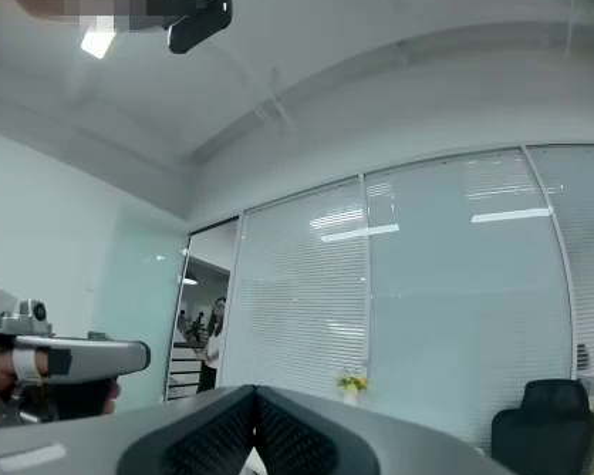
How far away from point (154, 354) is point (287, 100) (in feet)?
10.57

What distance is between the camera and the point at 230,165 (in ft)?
8.54

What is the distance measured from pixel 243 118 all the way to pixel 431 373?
296.1 centimetres

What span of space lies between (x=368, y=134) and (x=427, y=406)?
1.83m

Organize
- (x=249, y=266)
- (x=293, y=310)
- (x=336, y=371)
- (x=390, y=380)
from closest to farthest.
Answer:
1. (x=390, y=380)
2. (x=336, y=371)
3. (x=293, y=310)
4. (x=249, y=266)

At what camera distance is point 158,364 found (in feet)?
5.73

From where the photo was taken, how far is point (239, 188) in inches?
90.17

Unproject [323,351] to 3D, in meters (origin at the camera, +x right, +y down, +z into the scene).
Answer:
(0.178, 0.672, 1.174)

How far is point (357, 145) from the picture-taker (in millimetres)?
1716

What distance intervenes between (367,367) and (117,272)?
233.2 centimetres

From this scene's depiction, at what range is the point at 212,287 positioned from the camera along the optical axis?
2.38m

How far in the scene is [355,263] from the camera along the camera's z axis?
1.34 metres

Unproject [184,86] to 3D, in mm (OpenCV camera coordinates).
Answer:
(-1082, -1651, 1898)

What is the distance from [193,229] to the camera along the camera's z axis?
249.2 centimetres

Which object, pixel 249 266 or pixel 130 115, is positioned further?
pixel 130 115

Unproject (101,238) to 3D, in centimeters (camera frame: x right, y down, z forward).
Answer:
(-192.4, -8.4, 162.5)

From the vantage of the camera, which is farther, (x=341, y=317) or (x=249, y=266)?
(x=249, y=266)

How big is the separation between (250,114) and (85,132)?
192.6cm

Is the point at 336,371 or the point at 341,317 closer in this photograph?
the point at 336,371

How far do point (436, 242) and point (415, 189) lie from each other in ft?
1.24

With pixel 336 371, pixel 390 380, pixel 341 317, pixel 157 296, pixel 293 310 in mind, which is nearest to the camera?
pixel 390 380

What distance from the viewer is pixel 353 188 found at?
160.6 centimetres

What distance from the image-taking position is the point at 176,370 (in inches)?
77.30
